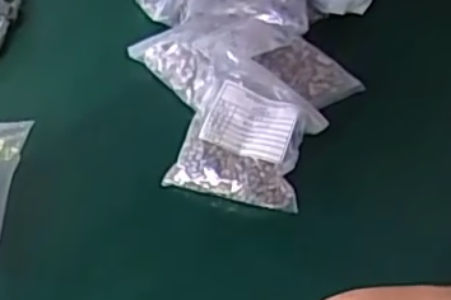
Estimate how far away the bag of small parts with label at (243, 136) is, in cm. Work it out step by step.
Opposite edges: (257, 64), (213, 196)
True size: about 14.6 cm
Size in pixels = sqrt((257 - 213)^2 + (196 - 64)^2) = 139 px
Focal length: about 750 px
Depth = focal length * true size / size in pixels = 750 * 14.6 / 139 = 78.8 cm
